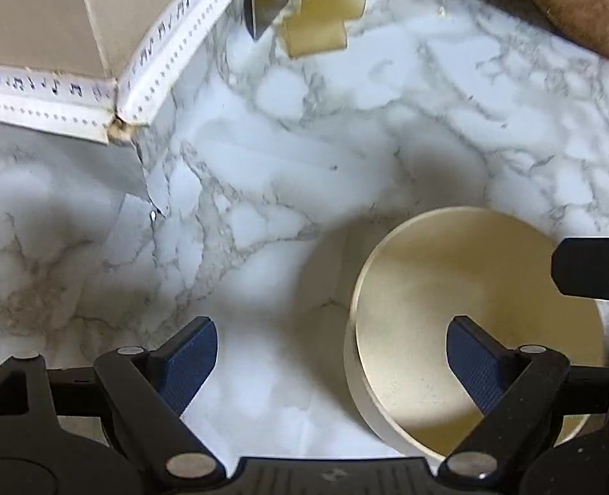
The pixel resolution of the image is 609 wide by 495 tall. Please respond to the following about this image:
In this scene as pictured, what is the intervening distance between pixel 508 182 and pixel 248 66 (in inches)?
7.44

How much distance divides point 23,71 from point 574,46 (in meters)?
0.432

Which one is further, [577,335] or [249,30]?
[249,30]

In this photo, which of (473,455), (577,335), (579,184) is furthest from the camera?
(579,184)

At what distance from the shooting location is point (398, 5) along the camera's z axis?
35.5cm

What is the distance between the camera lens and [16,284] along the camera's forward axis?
22.7 centimetres

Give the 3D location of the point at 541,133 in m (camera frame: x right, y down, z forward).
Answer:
(0.168, -0.079, 0.302)

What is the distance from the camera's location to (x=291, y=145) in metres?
0.280

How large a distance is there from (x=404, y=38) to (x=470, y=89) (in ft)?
0.219

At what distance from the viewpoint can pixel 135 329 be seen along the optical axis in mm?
223

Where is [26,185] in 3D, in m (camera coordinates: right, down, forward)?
(-0.170, -0.034, 0.255)

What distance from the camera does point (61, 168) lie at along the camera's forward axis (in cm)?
25.0

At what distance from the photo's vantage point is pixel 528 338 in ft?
0.607

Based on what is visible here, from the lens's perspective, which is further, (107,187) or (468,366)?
(107,187)

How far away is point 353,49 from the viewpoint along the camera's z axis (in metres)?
0.324

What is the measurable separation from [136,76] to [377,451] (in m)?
0.212

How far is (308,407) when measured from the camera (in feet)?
0.697

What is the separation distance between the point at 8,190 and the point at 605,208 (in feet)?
1.269

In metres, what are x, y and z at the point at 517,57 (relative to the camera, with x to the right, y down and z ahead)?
(0.173, -0.154, 0.340)

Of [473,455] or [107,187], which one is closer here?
[473,455]

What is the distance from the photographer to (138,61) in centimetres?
21.4

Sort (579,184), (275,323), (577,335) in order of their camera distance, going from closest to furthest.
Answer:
1. (577,335)
2. (275,323)
3. (579,184)

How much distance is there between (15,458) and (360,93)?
29.2 centimetres
